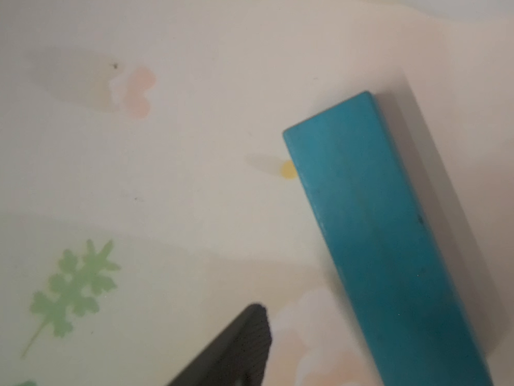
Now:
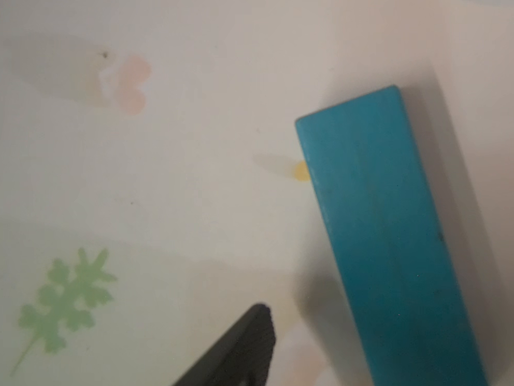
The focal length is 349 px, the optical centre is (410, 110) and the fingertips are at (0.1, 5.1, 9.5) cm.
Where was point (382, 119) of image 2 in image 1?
[359, 122]
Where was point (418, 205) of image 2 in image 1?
[401, 198]
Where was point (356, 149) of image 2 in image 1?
[337, 150]
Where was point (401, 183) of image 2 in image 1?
[382, 178]
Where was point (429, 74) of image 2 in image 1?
[402, 82]
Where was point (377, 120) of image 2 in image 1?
[355, 123]
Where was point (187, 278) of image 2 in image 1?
[184, 267]
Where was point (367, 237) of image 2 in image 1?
[355, 230]
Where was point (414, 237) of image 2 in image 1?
[394, 228]
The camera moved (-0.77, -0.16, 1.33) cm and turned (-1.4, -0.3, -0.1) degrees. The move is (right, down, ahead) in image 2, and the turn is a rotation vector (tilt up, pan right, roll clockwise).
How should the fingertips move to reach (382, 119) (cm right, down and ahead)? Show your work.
Same point in image 1: (359, 122)
Lens distortion: small
Corrected for the turn = (359, 122) rotated by (1.4, 0.3, 0.1) degrees = (361, 113)
Shift in x = 361 - 382 = -21 px
Pixels from centre = 361 - 410 = -49 px
Depth = (focal length * move right - pixels from centre * move ahead) / shift = (349 * (-0.77) - (-49) * 1.33) / (-21) = (-268.73 - (-65.17)) / (-21) = -203.56 / (-21) = 9.7 cm
Right of the camera = (x - centre x) * depth / focal length = (382 - 410) * 9.7 / 349 = -0.8 cm
Down from the camera = (y - centre y) * depth / focal length = (119 - 110) * 9.7 / 349 = 0.3 cm
Offset = (right, down, depth) - fingertips = (-0.8, 0.3, 9.7) - (0.1, 5.1, 9.5) = (-0.9, -4.8, 0.2) cm
Between the fingers? no
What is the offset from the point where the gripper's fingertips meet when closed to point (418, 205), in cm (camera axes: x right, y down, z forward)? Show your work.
Same point in image 1: (401, 198)
Lens distortion: small
Corrected for the turn = (401, 198) rotated by (1.4, 0.3, 0.1) degrees = (403, 189)
Shift in y = 189 - 205 = -16 px
Pixels from centre = 189 - 110 = 79 px
Depth = (focal length * move down - pixels from centre * move ahead) / shift = (349 * (-0.16) - 79 * 1.33) / (-16) = (-55.84 - 105.07) / (-16) = -160.91 / (-16) = 10.1 cm
Right of the camera: about 0.3 cm
Down from the camera: about 2.6 cm
Offset = (right, down, depth) - fingertips = (0.3, 2.6, 10.1) - (0.1, 5.1, 9.5) = (0.2, -2.5, 0.6) cm
Between the fingers? no
